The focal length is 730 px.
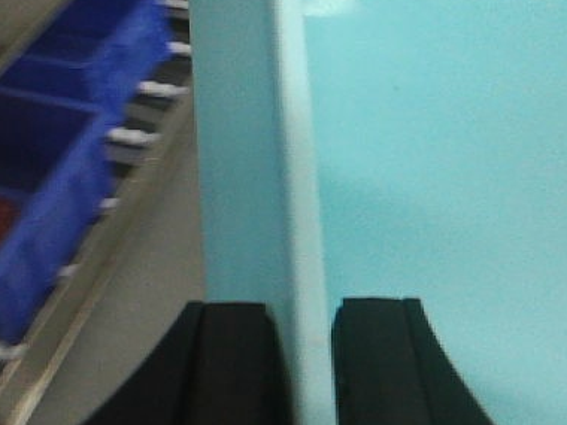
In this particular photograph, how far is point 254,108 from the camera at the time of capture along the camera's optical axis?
153 millimetres

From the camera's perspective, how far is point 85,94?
1073mm

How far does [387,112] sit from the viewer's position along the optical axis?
0.24m

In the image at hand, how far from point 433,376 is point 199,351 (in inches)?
1.24

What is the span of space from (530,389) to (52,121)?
3.139 feet

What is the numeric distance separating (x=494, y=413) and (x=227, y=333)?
0.14 meters

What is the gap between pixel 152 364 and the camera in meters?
0.10

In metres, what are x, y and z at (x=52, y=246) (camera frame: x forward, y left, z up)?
(1.010, 0.310, -0.045)

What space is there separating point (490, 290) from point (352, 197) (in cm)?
5.1

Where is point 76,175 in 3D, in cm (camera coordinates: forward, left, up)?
(100.2, 27.9, 5.1)

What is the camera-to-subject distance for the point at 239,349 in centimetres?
10.5

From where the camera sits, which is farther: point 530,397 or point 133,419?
point 530,397

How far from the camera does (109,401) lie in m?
0.09

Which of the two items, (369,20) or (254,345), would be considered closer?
(254,345)

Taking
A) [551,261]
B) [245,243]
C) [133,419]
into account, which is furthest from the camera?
[551,261]

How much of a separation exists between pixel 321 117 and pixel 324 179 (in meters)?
0.02

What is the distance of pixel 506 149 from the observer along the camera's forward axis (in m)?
0.24

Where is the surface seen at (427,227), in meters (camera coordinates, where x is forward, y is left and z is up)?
(0.237, -0.046, -0.005)

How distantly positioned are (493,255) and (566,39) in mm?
79

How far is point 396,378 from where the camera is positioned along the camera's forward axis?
95 millimetres

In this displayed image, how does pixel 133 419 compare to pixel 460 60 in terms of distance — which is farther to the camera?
pixel 460 60

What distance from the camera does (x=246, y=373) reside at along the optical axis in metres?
0.10

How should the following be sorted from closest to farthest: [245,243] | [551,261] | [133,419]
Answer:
[133,419] → [245,243] → [551,261]
